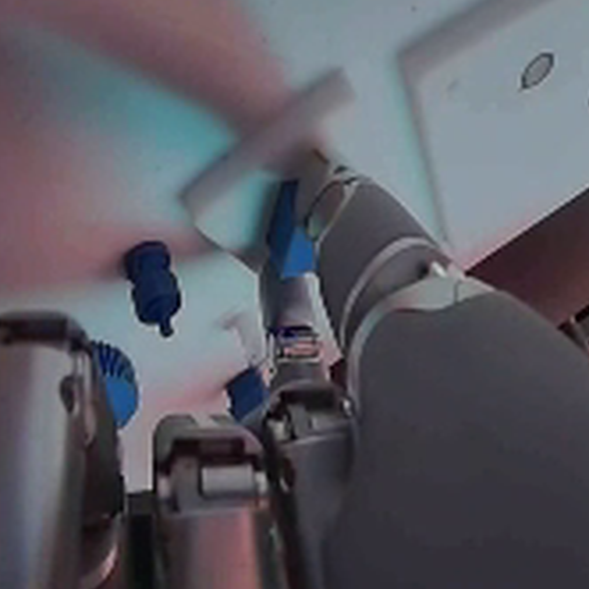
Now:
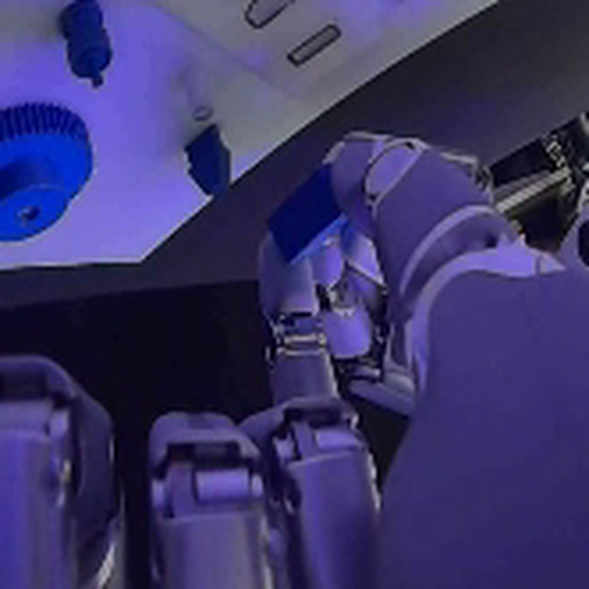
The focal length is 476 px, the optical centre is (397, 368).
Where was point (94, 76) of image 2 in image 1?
[162, 324]
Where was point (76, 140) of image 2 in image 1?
[125, 383]
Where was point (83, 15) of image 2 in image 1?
[150, 259]
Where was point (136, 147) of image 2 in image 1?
[177, 387]
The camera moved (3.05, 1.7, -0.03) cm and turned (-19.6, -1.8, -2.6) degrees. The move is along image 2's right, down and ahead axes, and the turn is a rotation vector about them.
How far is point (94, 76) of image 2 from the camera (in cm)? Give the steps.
Match in image 1: (162, 324)
Lens distortion: too large to triangulate
Depth by eye ≈ 11.8 cm
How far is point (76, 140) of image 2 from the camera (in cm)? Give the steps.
Match in image 1: (125, 383)
Lens distortion: too large to triangulate
Depth by eye ≈ 14.9 cm
